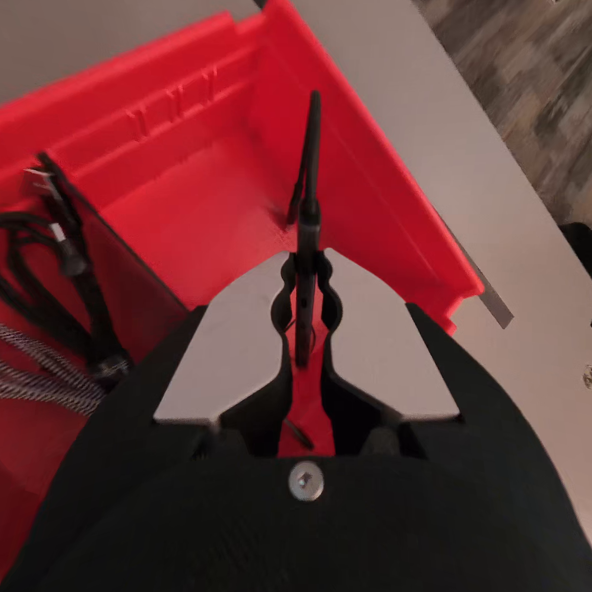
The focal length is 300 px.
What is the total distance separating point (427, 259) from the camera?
203 mm

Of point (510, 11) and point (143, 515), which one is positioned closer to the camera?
point (143, 515)

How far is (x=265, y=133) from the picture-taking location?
0.23 m

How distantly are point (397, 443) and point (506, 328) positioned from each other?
366 mm

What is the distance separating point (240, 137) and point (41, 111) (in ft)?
0.48

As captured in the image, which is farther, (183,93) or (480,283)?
(480,283)

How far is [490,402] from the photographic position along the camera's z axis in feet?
0.22

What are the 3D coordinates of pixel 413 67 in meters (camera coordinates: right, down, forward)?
(0.132, -0.255, 0.305)

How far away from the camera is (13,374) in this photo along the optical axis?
0.17m

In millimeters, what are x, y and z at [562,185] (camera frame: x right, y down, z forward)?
(1466, -614, 1520)

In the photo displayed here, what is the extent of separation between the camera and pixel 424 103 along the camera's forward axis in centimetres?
31.0

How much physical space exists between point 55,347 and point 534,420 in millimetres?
499

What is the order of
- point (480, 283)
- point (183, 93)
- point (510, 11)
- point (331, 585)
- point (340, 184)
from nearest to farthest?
point (331, 585)
point (183, 93)
point (480, 283)
point (340, 184)
point (510, 11)

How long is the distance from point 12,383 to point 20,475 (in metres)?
0.07

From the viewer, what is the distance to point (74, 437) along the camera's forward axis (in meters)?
0.20

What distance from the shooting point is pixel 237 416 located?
2.72 inches

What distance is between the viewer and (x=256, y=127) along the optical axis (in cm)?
23.1

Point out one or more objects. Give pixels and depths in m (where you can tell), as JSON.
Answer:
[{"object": "divider", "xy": [100, 262]}, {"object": "hub", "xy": [306, 309], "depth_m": 0.157}, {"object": "coiled black cable", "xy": [3, 262]}, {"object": "grey braided cable", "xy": [11, 374]}]
